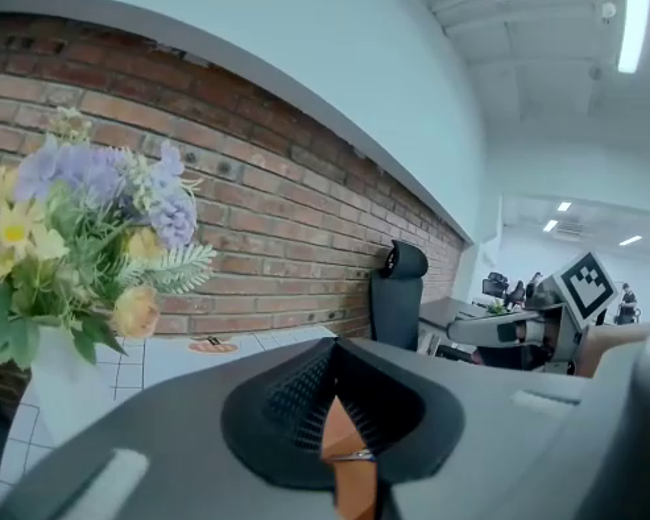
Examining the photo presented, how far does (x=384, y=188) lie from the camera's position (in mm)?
854

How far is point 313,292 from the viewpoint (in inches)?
28.01

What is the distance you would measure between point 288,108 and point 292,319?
0.67 meters

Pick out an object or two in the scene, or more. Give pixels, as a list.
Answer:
- box (348, 448)

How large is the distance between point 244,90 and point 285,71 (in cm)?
14.6

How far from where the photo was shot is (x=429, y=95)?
73.3 cm

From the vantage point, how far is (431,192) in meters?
0.90

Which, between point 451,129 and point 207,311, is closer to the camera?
point 207,311

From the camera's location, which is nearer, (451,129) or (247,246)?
(247,246)

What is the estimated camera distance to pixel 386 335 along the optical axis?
31.69 inches

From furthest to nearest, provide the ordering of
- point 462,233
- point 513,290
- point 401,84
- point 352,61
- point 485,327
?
1. point 513,290
2. point 462,233
3. point 401,84
4. point 352,61
5. point 485,327

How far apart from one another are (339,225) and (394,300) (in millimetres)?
425

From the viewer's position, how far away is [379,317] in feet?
2.53

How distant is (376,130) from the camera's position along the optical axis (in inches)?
21.33

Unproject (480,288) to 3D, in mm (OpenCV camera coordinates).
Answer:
(3546, 736, 3834)

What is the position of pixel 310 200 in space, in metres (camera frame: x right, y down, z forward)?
(-0.048, -0.190, 0.617)

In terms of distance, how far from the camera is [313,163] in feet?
1.92

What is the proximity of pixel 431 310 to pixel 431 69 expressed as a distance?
1558mm
